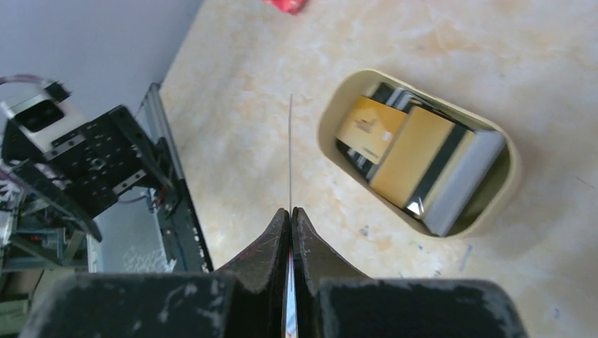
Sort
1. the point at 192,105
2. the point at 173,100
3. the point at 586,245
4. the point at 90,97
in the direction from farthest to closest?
the point at 90,97, the point at 173,100, the point at 192,105, the point at 586,245

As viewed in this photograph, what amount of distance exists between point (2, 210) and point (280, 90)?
3.440 m

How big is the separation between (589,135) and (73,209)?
486mm

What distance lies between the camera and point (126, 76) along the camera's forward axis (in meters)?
0.810

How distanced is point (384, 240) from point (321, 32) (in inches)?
11.33

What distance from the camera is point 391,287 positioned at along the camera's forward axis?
0.033 meters

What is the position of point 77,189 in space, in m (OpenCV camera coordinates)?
(-0.275, 0.026, 0.385)

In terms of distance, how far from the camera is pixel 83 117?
1.269 ft

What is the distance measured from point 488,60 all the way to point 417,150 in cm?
10.3

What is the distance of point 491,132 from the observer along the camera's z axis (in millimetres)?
223

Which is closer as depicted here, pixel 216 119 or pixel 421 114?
pixel 421 114

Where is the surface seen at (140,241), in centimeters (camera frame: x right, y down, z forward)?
(-37.4, 17.2, 73.1)

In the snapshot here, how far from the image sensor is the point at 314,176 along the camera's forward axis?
1.289 ft

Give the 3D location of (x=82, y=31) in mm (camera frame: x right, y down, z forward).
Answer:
(-485, -309, 695)

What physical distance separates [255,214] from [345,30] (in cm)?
28.1

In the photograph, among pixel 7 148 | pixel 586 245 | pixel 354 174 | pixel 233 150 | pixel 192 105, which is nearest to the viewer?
pixel 586 245

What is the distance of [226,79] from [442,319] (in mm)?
603

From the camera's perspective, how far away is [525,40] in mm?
256

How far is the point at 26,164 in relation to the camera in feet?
1.122

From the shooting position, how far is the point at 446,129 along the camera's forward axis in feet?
0.848

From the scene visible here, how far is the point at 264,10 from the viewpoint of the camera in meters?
0.532

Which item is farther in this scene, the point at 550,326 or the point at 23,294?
the point at 23,294

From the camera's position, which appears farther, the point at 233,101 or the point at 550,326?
the point at 233,101
